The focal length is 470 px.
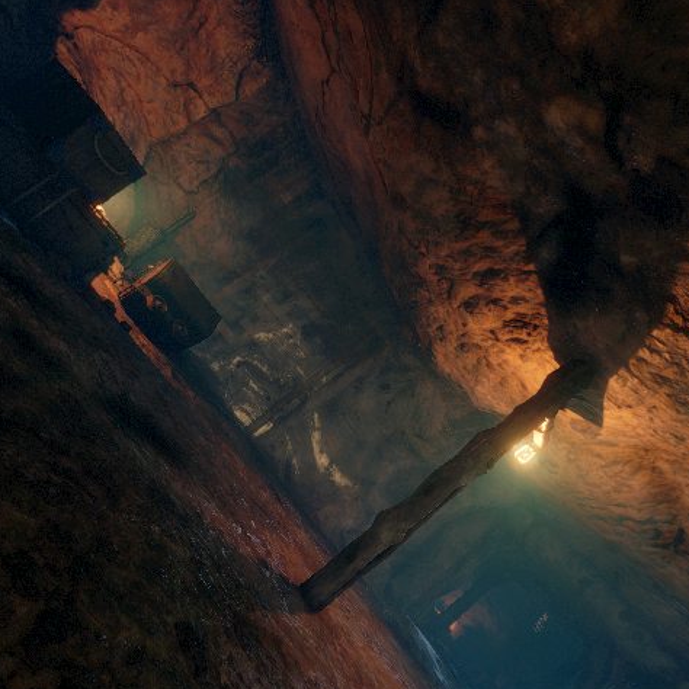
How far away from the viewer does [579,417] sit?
26.2 ft

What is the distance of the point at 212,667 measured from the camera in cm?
242

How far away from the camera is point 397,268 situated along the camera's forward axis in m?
8.70

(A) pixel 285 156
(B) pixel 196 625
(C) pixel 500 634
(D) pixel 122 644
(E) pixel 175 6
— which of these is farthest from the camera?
(C) pixel 500 634

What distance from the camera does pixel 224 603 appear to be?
10.2ft

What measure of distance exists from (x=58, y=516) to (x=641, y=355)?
580cm

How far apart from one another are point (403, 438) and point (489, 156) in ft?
28.4

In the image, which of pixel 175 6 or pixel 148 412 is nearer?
pixel 148 412

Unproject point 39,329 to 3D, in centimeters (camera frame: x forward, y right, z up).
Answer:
(389, -256, 11)

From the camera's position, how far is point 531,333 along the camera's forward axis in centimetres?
722

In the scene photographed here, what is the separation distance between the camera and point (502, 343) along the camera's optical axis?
25.9ft

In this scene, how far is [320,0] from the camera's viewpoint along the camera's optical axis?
6.75 m

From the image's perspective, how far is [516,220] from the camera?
579cm

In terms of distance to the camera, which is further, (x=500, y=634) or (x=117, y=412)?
(x=500, y=634)

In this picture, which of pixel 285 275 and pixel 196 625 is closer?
pixel 196 625

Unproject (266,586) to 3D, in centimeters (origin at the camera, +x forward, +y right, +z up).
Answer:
(456, -80, -249)

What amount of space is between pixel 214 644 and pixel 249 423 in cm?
913

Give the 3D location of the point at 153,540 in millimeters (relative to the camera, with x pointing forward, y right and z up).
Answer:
(2776, -1187, -1221)

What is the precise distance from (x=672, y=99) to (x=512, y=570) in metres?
18.4

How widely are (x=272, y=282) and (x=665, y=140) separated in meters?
10.4

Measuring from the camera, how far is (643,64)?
3280 millimetres

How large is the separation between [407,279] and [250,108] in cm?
525

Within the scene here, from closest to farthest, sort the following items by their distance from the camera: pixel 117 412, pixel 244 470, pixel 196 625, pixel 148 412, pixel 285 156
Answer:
pixel 196 625 < pixel 117 412 < pixel 148 412 < pixel 244 470 < pixel 285 156
